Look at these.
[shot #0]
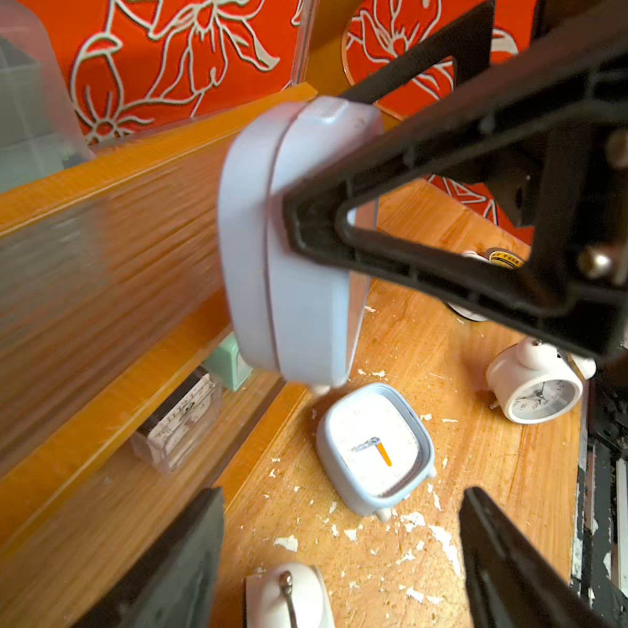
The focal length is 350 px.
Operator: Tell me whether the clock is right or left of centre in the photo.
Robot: Right.
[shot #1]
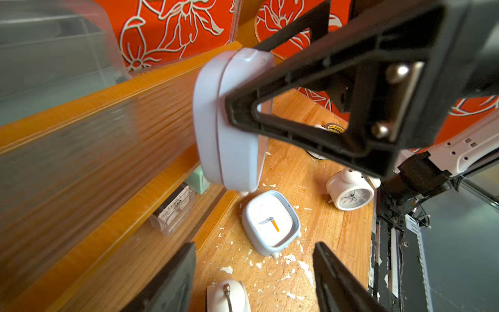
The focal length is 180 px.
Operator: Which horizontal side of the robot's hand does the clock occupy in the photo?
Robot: Right.
